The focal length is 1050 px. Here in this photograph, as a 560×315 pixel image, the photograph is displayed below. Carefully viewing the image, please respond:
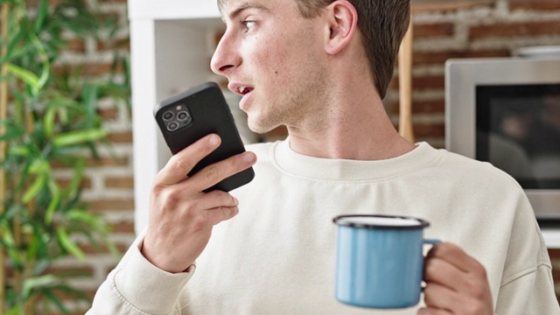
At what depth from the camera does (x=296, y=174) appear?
1.48m

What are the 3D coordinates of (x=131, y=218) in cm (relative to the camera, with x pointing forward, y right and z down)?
(274, -39, 16)

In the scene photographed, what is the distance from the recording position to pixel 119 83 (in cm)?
272

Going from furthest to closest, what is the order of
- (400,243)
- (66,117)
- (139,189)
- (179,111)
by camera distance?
(66,117) → (139,189) → (179,111) → (400,243)

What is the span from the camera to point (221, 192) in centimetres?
128

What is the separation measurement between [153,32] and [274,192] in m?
0.80

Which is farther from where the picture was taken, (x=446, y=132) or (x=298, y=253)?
(x=446, y=132)

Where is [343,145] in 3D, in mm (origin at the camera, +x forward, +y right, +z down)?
(1477, 89, -16)

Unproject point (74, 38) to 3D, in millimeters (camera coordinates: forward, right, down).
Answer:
(2754, -540, -311)

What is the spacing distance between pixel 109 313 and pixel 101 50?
1.51 metres

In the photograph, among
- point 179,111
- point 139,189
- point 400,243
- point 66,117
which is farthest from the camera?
point 66,117

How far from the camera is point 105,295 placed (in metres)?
1.35

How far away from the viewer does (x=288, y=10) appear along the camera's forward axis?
1.42 m

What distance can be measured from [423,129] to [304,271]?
1246mm

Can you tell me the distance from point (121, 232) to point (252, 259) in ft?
4.59

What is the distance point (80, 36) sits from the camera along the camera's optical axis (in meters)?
2.71

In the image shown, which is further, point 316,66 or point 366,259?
point 316,66

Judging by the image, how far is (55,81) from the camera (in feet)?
8.45

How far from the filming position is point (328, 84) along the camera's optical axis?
57.4 inches

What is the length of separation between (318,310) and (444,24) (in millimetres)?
1344

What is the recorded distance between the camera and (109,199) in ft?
9.06

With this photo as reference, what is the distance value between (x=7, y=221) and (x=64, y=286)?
211 millimetres
